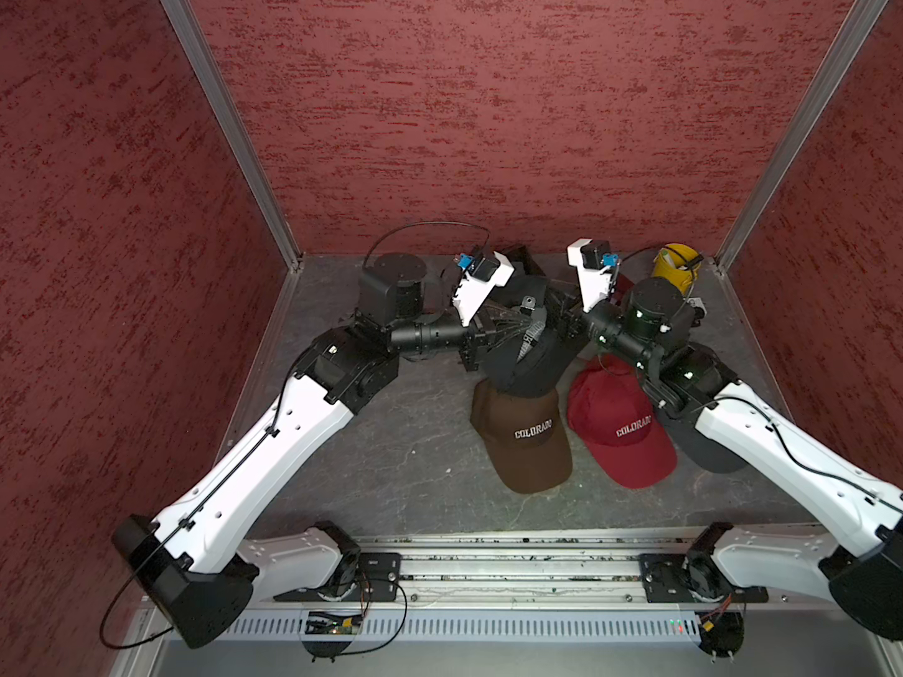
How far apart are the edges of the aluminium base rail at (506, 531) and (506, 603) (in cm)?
11.1
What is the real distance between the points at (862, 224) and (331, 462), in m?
1.09
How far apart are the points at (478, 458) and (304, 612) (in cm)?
37.3
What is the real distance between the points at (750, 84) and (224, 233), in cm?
112.4
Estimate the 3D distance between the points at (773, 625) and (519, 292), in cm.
67.9
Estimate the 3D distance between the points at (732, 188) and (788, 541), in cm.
81.4
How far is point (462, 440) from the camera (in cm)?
90.9
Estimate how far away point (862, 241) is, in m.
0.81
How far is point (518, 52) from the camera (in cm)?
84.8
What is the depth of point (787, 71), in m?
0.89
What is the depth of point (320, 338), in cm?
49.8
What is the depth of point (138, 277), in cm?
71.7
